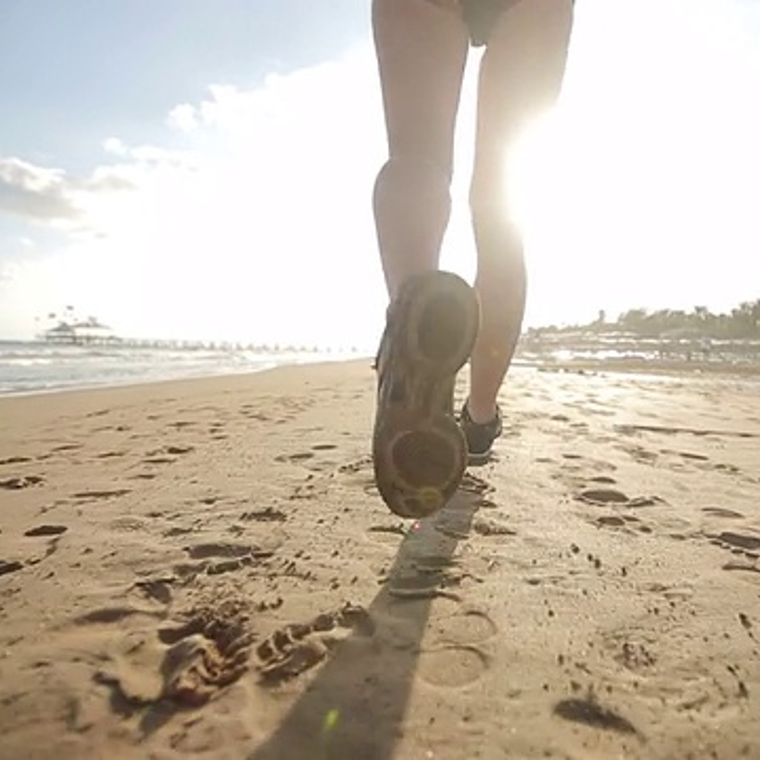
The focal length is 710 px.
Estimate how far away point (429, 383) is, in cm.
76.4
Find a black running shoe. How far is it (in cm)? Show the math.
Location: (423, 393)
Edges: (408, 516), (435, 271)
Size in pixels = sqrt((435 - 408)**2 + (516 - 271)**2) = 246 px
Physical size ~ 26.5 cm
Depth = focal length * physical size / size in pixels = 710 * 26.5 / 246 = 76.5 cm
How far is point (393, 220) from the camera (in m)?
0.884
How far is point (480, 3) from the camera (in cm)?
97.4
